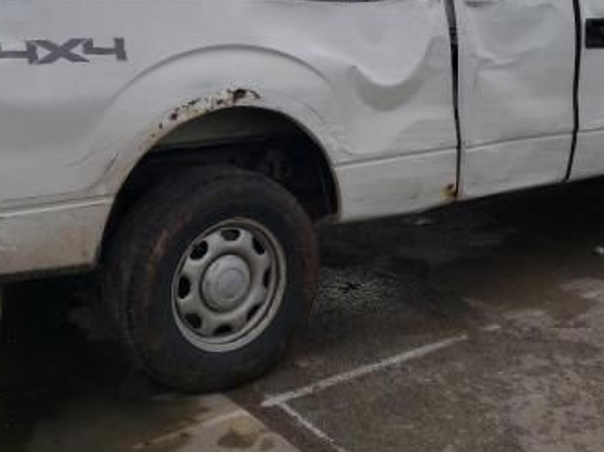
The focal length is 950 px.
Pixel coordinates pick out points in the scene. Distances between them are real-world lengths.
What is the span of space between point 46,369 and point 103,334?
1.28ft

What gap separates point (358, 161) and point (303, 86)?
1.39ft

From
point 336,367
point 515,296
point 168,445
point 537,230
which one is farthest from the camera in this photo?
point 537,230

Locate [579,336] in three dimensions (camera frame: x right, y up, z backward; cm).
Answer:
(122, -48, -421)

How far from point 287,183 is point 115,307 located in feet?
3.30

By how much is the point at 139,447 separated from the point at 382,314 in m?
1.56

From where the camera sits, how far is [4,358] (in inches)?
160

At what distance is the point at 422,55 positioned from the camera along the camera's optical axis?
385cm

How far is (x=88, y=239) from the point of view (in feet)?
10.6

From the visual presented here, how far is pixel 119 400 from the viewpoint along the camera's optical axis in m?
3.67

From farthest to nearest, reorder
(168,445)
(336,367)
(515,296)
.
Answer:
1. (515,296)
2. (336,367)
3. (168,445)

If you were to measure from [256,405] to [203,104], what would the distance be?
115cm

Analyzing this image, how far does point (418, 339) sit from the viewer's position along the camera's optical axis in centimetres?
420

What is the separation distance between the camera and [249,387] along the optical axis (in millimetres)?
3742

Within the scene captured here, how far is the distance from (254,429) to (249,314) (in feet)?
1.56

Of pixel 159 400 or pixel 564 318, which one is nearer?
pixel 159 400

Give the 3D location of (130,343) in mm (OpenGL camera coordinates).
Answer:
(-614, -419, -3410)

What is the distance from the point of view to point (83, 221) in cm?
319

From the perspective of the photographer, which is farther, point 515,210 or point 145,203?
point 515,210

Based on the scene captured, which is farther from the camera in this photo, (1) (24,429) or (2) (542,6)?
(2) (542,6)

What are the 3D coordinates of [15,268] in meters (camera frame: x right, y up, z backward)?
(-0.94, -0.14, -3.12)

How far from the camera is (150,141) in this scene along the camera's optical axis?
3.22 metres

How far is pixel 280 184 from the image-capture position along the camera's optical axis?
153 inches
